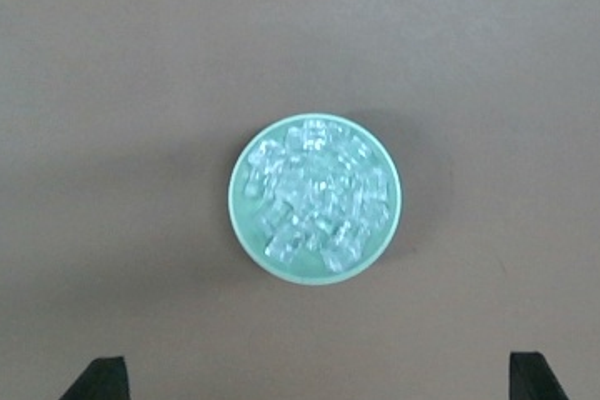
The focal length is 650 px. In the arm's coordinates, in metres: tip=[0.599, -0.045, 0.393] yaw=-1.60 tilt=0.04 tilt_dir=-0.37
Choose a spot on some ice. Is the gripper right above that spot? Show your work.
Ice: pixel (317, 197)
Where the gripper would land: (338, 170)
Gap right in the picture ≈ -0.017 m
Gap up in the picture ≈ -0.022 m
Picture right, in the arm's axes = (cos(yaw), sin(yaw)) = (cos(-1.60), sin(-1.60)) = (-0.029, -1.000)
Picture up, in the arm's axes = (-sin(yaw), cos(yaw)) = (1.000, -0.029)
Move = gap right * picture right + gap up * picture up = -0.017 * (-0.029, -1.000) + (-0.022) * (1.000, -0.029) = (-0.022, 0.018) m
New position = tip + move = (0.599, -0.045) + (-0.022, 0.018) = (0.577, -0.027) m
Distance to move = sqrt((-0.022)^2 + 0.018^2) = 0.028 m
Lined up (within 0.02 m)? 0.028 >= 0.02, so no
